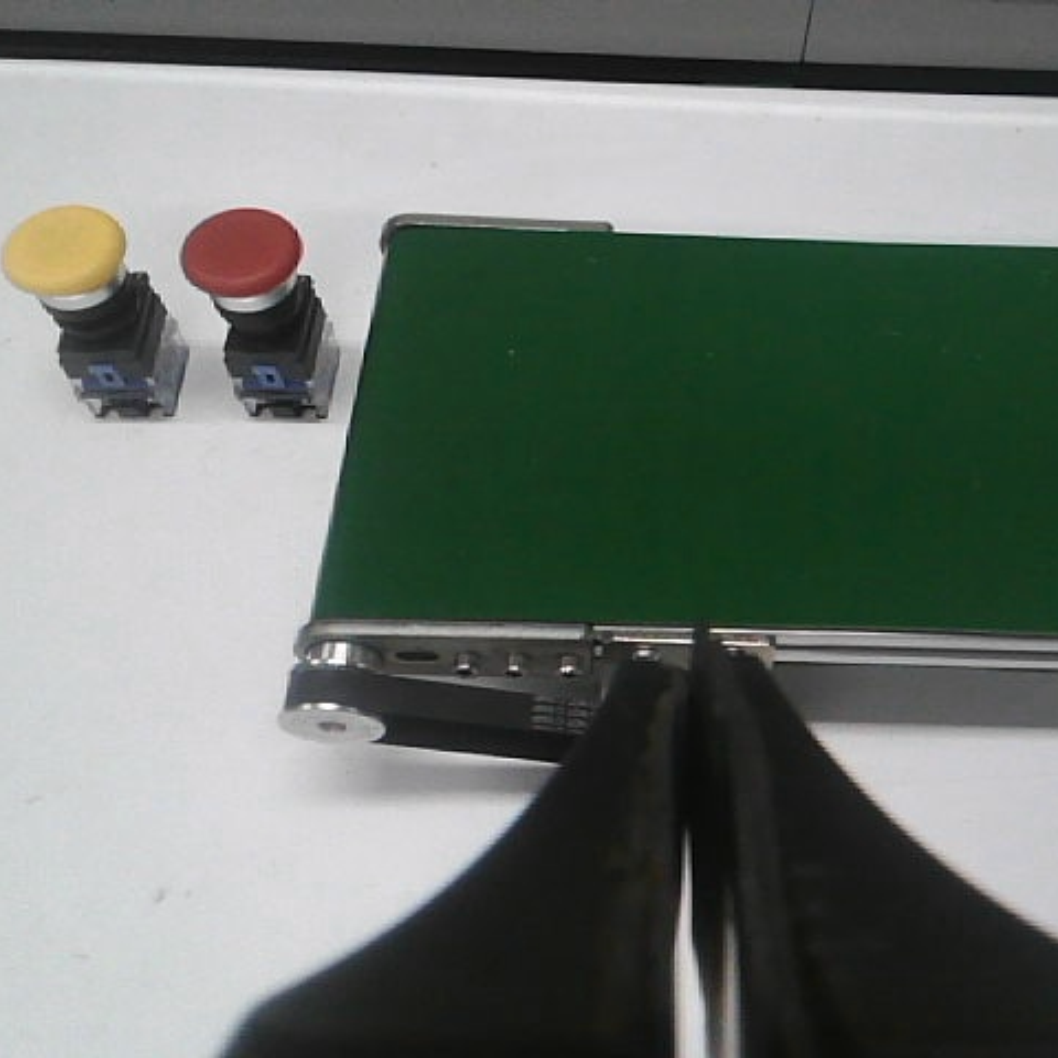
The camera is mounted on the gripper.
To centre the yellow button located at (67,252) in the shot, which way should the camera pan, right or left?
Left
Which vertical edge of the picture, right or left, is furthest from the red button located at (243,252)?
Right
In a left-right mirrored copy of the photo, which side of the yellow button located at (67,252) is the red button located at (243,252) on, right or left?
Left
